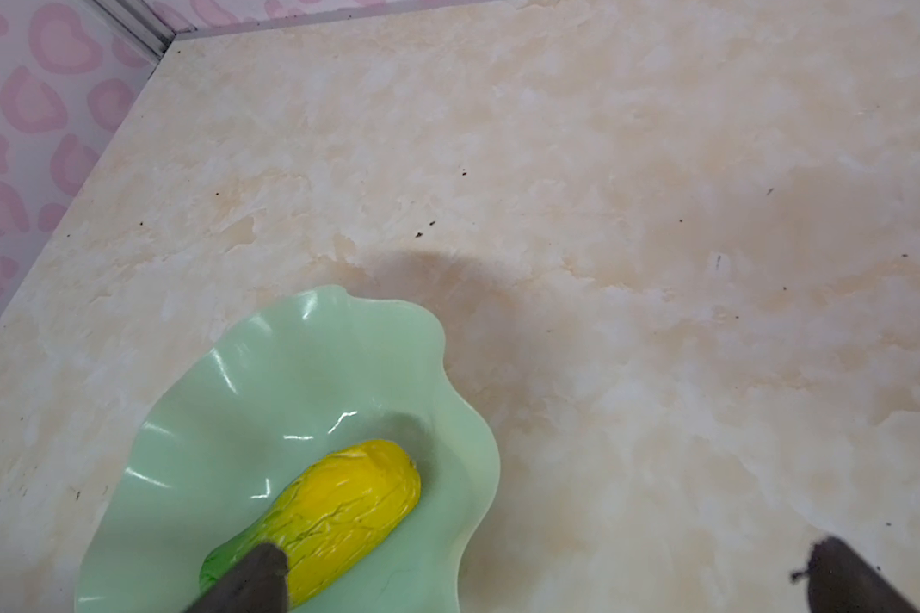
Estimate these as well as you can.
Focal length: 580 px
### From fingertips to the fruit bowl seen at 319,376, what's the distance, in millimetres? Digits only.
274

